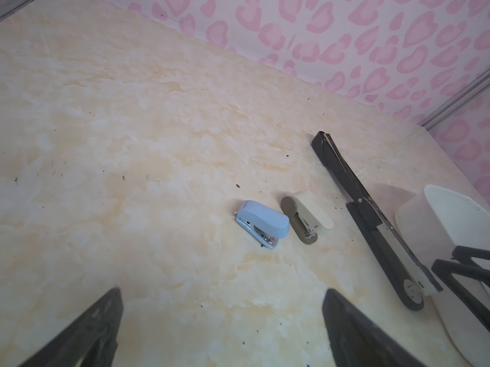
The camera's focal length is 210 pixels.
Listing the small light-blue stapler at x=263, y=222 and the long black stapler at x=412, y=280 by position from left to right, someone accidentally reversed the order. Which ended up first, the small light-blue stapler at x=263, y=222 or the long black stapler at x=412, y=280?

the long black stapler

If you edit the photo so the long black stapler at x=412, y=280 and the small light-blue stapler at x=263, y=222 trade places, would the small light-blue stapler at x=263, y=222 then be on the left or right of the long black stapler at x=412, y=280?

right

